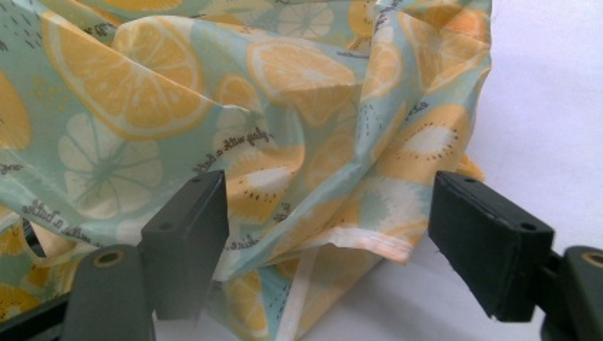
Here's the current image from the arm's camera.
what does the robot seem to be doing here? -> handling or folding a cloth
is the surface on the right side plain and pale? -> yes, it's a plain, whitish surface.
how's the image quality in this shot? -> it's a bit soft and grainy, but things are still easy to make out.
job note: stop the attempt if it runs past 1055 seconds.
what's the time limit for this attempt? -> 1055 seconds
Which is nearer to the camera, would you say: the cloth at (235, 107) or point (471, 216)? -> point (471, 216)
